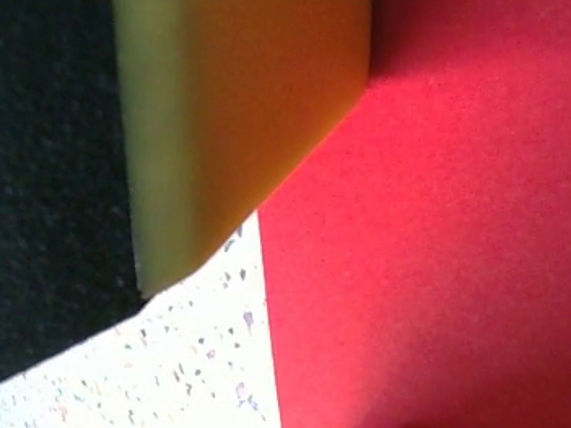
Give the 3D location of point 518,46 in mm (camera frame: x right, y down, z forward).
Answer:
(22, -16, 61)

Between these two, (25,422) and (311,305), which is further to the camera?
(25,422)

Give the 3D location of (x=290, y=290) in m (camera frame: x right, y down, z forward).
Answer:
(0.001, 0.011, 0.093)

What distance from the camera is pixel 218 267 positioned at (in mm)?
106

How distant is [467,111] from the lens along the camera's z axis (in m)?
0.07

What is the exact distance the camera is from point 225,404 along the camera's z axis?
0.11m

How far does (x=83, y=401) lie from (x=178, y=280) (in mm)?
132

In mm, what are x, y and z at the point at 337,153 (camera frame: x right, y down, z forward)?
(7, -7, 82)

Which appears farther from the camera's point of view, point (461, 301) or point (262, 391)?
point (262, 391)

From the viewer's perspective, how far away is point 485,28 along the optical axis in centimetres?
6.4

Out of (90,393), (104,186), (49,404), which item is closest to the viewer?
(104,186)

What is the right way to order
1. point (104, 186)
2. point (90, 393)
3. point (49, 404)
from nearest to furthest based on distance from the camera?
point (104, 186), point (90, 393), point (49, 404)

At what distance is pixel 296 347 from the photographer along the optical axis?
0.09 metres

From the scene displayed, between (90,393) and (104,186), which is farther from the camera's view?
(90,393)

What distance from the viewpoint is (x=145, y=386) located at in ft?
0.44

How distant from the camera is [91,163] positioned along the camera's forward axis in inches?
1.71

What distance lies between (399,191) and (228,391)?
5.4 cm

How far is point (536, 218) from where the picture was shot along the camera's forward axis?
0.06 m

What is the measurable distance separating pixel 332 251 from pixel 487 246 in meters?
0.02

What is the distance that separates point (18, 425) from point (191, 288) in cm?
14.0

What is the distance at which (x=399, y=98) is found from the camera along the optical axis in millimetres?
73

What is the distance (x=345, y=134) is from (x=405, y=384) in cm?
3.2

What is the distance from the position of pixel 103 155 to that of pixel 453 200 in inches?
1.56
